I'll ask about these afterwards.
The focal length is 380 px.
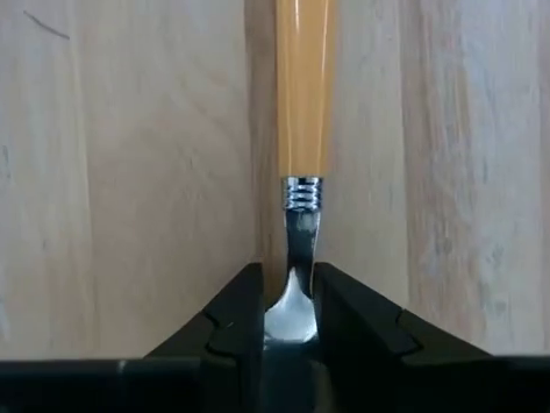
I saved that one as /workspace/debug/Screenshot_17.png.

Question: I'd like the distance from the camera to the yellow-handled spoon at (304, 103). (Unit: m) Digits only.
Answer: 0.101

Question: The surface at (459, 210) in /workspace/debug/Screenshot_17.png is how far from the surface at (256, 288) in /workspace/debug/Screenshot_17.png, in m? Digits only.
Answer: 0.073

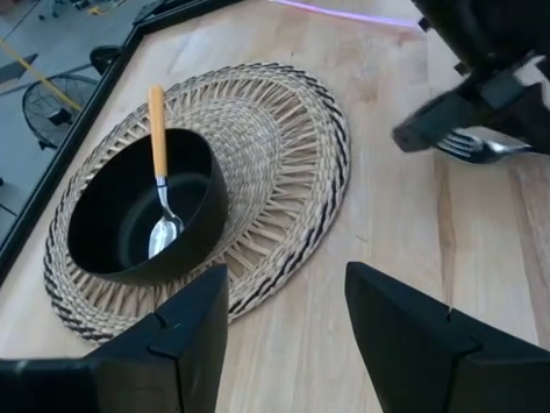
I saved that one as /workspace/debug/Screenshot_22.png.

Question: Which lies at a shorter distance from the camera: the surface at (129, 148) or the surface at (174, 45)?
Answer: surface at (129, 148)

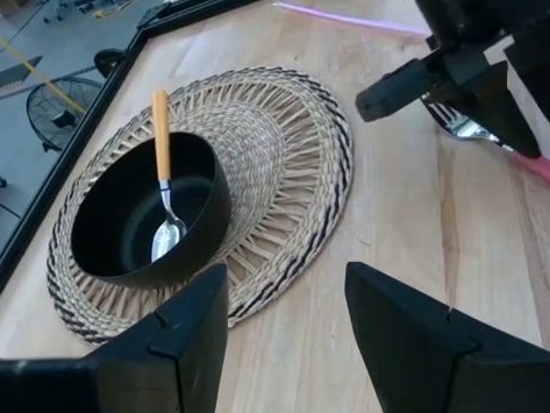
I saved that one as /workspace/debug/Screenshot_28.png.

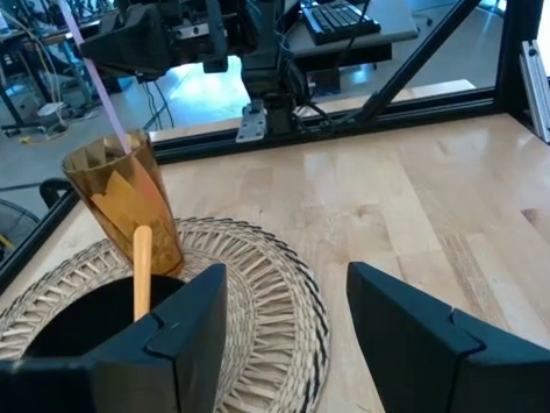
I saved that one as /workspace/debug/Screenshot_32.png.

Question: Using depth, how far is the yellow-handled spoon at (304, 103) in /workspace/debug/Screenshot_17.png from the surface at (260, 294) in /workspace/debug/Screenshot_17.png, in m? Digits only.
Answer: 0.051

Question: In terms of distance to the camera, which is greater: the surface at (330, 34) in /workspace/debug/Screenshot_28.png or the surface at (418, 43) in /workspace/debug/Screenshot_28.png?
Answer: surface at (330, 34) in /workspace/debug/Screenshot_28.png

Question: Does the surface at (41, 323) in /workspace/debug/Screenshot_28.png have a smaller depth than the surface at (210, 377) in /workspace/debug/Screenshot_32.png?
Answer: Nope

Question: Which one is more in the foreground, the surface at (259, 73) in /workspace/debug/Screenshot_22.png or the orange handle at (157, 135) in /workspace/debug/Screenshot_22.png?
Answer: orange handle at (157, 135) in /workspace/debug/Screenshot_22.png

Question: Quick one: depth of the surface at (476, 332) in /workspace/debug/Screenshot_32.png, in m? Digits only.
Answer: 0.067

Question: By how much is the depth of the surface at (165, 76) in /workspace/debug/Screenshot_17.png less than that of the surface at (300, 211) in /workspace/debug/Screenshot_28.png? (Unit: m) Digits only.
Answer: 0.228

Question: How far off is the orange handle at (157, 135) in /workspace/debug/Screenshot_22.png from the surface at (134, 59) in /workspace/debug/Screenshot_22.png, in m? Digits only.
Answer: 0.394

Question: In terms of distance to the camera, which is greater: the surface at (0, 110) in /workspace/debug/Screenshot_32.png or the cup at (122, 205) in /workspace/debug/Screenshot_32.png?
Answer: surface at (0, 110) in /workspace/debug/Screenshot_32.png

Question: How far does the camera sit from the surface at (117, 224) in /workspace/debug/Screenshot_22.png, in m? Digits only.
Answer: 0.387

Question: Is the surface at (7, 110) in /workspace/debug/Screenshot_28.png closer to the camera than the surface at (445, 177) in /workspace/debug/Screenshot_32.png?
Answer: Nope

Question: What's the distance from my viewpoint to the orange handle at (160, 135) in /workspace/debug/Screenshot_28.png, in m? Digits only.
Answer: 0.363

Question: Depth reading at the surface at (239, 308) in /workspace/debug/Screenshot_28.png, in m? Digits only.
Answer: 0.298

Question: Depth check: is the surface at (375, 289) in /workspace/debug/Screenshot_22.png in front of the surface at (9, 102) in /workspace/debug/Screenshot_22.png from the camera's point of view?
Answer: Yep

